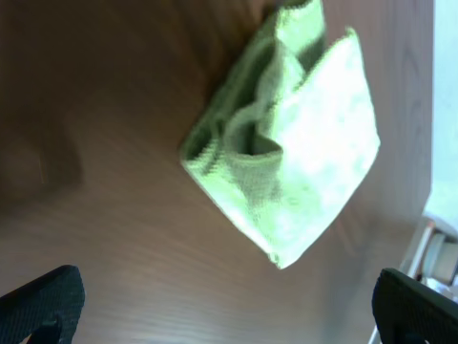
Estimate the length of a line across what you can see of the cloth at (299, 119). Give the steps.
True size: about 12.6 cm
Edge pixels: (227, 216), (358, 41)
Size in pixels = sqrt((358 - 227)^2 + (216 - 41)^2) = 219 px
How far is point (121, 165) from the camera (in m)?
0.141
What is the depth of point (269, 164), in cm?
15.4
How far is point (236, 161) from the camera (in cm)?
15.1
